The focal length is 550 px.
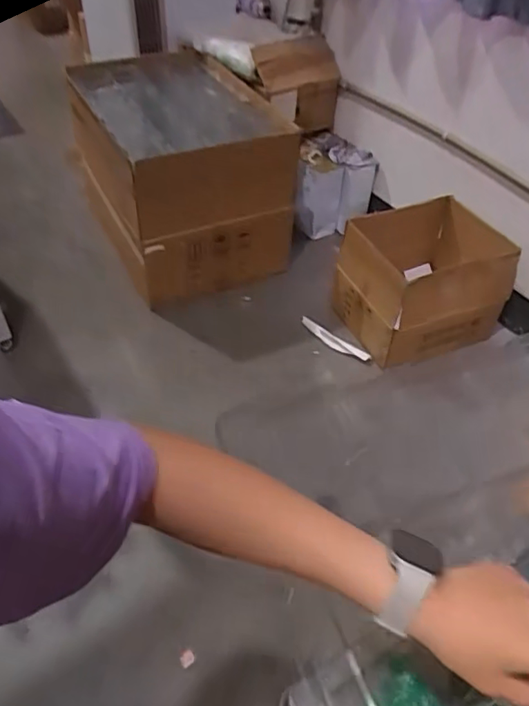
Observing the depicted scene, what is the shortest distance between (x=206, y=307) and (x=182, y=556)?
28.26 inches

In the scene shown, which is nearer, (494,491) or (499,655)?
(499,655)

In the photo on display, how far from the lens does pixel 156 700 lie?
945 mm

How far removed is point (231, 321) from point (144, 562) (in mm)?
724

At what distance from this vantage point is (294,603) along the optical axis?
1.020 m

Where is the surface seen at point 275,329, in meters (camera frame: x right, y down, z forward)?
(0.031, -0.069, 1.601)

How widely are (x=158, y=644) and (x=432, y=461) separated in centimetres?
71.1

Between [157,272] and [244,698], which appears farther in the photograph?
[157,272]

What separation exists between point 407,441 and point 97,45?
2.272m

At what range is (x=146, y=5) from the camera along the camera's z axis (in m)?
1.881

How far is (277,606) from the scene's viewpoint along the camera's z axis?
1.025m

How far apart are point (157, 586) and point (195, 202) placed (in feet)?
2.895

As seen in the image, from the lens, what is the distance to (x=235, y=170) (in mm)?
1362

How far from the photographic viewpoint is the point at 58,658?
0.973 metres

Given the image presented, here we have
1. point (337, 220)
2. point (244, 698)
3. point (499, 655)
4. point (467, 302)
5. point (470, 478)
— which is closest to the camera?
point (499, 655)

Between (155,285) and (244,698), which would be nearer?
(244,698)

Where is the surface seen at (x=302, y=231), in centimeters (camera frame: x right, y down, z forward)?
(13.6, -42.9, 195.2)

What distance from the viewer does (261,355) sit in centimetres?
157.2

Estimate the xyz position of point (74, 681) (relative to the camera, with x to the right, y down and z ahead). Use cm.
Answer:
(-32.8, 56.8, 95.2)

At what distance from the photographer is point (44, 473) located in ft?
0.947

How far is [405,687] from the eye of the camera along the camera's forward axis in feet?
1.511

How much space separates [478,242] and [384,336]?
33.7cm

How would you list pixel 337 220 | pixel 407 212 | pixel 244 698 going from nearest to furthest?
pixel 244 698
pixel 407 212
pixel 337 220
